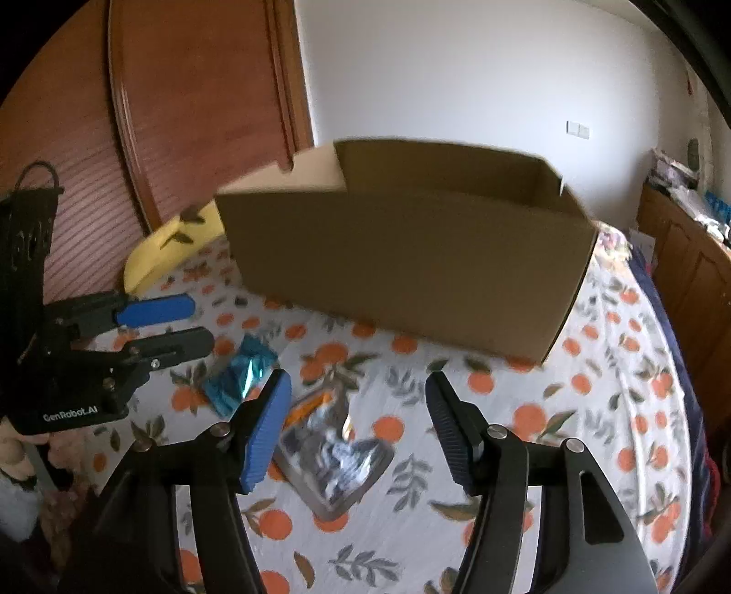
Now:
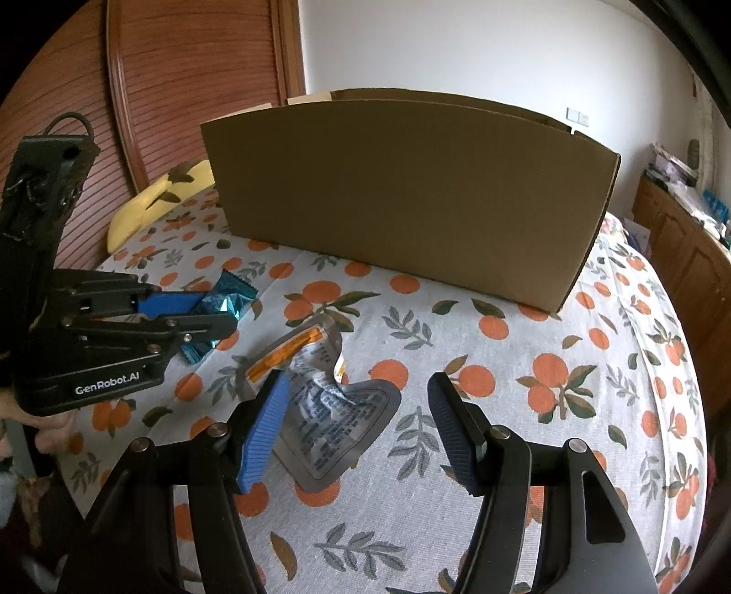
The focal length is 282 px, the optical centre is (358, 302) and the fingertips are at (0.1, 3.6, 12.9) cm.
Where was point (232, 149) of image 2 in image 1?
[246, 221]
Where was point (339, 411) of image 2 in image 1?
[347, 461]
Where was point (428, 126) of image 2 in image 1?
[423, 217]
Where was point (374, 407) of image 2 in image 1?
[375, 458]
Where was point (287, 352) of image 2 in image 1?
[305, 411]
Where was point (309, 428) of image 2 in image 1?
[324, 474]
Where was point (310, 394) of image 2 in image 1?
[324, 448]
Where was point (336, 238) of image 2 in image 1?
[344, 299]
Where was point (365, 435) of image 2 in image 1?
[367, 479]
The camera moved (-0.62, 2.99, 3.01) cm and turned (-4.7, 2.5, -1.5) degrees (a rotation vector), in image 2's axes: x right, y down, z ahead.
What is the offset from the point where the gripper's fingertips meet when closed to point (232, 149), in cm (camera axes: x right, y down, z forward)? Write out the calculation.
In image 1: (246, 221)
Lens distortion: too large to triangulate
Depth: about 18.5 cm
Right of the camera: about -10.1 cm
Down from the camera: about -12.3 cm
Offset = (right, down, depth) - fingertips = (-10.1, -12.3, 18.5) - (0.1, 3.6, 12.9) = (-10.2, -15.9, 5.6) cm
Between the fingers? no
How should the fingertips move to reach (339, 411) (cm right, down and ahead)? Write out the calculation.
In image 1: (347, 461)
Lens distortion: too large to triangulate
Depth: about 11.8 cm
Right of the camera: about -0.8 cm
Down from the camera: about 4.8 cm
Offset = (right, down, depth) - fingertips = (-0.8, 4.8, 11.8) - (0.1, 3.6, 12.9) = (-0.9, 1.2, -1.1) cm
Between the fingers? yes
